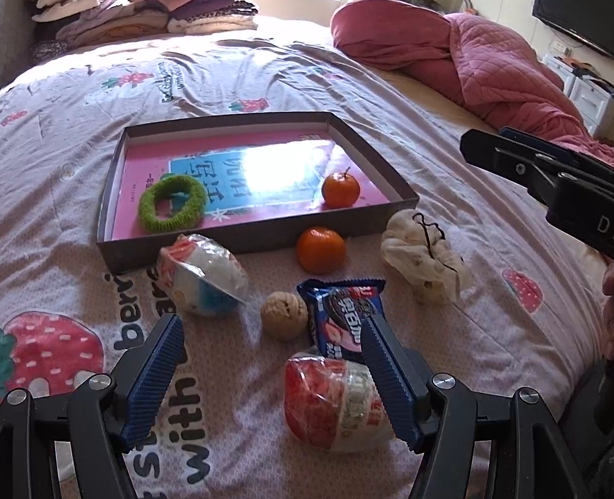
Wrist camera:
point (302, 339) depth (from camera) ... 21cm
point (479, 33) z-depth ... 71cm
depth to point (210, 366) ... 19cm
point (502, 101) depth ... 60cm
